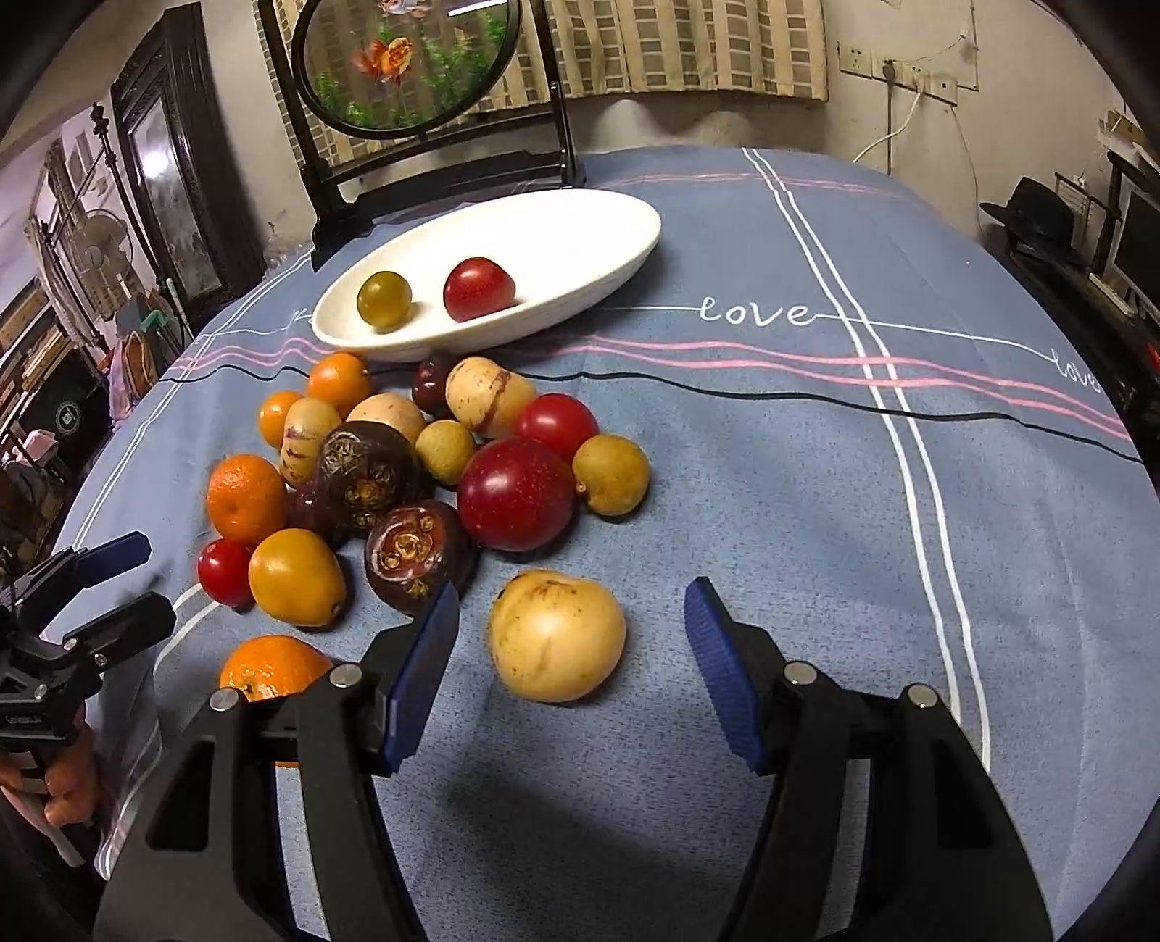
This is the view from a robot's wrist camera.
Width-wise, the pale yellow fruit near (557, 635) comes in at 3.6cm.
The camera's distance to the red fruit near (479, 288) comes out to 21.9cm.
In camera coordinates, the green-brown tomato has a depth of 25.5cm.
